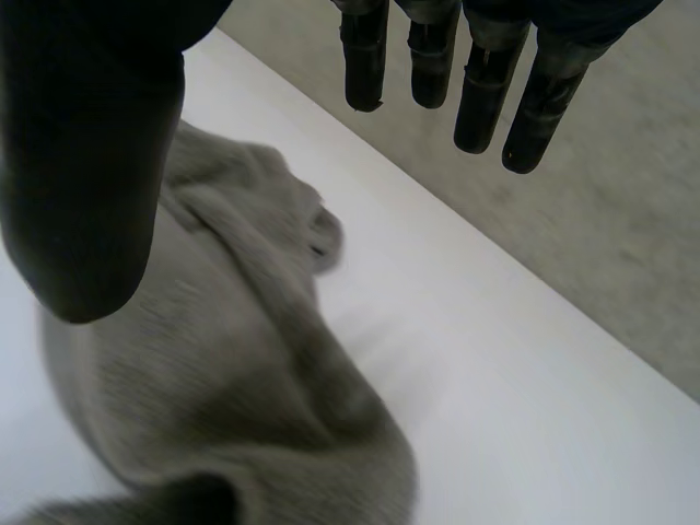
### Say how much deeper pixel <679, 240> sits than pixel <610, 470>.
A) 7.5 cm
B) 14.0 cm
B

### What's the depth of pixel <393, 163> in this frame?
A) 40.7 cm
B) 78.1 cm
B

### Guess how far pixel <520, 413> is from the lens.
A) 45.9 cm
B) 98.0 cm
A

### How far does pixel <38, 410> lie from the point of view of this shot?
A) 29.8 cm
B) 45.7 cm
A

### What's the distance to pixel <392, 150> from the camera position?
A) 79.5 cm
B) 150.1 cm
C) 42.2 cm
A

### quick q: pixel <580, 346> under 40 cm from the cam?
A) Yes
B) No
B

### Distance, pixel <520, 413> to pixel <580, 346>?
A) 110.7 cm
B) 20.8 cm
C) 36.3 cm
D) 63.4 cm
B

